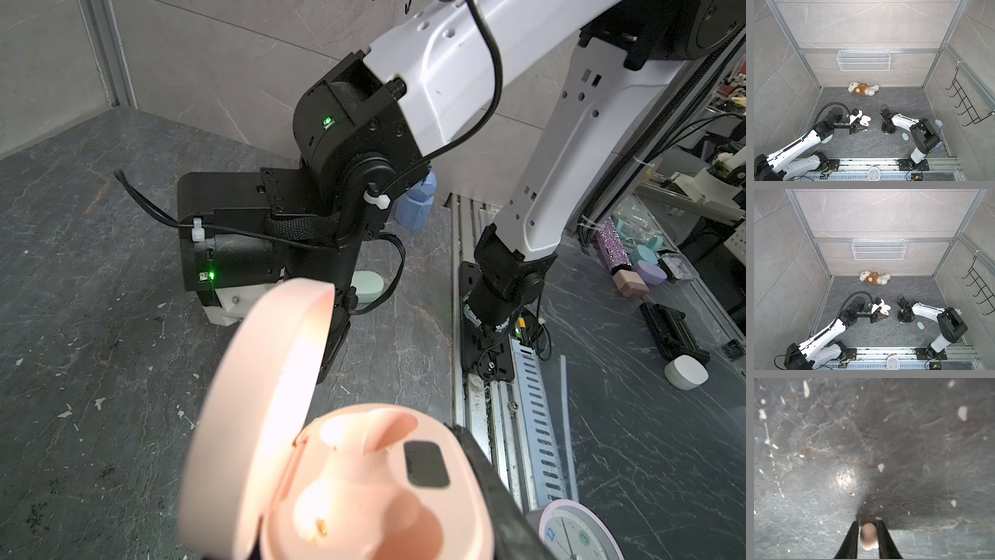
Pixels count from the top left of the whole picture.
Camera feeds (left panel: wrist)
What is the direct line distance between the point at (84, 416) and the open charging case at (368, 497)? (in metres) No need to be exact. 0.37
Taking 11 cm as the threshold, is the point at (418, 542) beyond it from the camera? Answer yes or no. No
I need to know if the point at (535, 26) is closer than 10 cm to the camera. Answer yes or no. No
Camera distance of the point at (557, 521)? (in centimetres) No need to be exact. 9
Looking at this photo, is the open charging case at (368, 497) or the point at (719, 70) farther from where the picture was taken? point at (719, 70)
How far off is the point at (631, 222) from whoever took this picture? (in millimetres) 788
